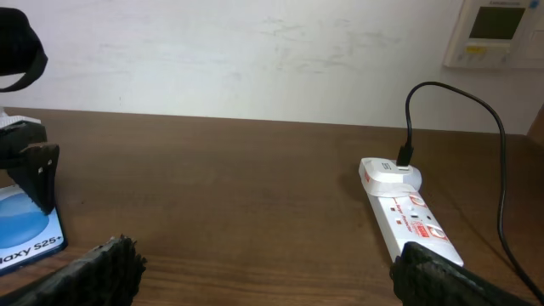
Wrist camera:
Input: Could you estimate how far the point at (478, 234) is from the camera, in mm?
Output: Roughly 342 mm.
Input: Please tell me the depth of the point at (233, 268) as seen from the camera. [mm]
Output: 284 mm.
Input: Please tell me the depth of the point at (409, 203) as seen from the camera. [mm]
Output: It's 344 mm away.
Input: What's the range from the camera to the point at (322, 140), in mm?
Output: It's about 551 mm away.
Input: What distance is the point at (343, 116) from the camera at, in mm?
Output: The camera is 618 mm from the point at (343, 116).
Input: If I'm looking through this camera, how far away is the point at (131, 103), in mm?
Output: Its depth is about 623 mm.
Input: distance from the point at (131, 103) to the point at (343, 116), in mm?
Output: About 481 mm, straight-line.
